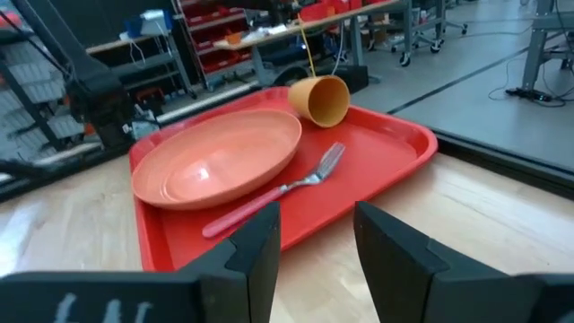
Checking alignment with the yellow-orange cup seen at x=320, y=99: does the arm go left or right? right
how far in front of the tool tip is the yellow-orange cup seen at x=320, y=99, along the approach approx. 41.9 cm
